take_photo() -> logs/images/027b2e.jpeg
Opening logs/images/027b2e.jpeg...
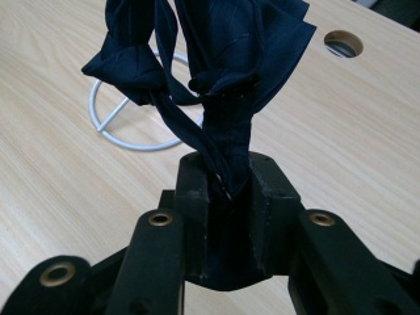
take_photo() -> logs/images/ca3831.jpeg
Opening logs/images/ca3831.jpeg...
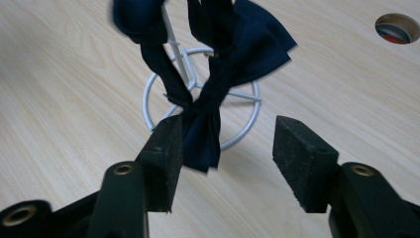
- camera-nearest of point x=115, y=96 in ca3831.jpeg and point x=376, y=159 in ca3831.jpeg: point x=376, y=159 in ca3831.jpeg
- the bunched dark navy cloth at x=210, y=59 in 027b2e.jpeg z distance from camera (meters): 0.083
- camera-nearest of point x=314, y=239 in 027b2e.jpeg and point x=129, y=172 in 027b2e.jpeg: point x=314, y=239 in 027b2e.jpeg
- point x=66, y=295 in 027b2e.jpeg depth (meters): 0.051
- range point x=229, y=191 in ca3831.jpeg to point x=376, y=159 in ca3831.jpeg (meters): 0.147
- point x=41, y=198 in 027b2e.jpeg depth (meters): 0.269
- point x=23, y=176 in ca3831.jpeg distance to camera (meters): 0.241
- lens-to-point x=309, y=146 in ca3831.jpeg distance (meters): 0.074
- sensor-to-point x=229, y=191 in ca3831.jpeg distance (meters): 0.211
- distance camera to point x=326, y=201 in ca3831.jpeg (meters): 0.075
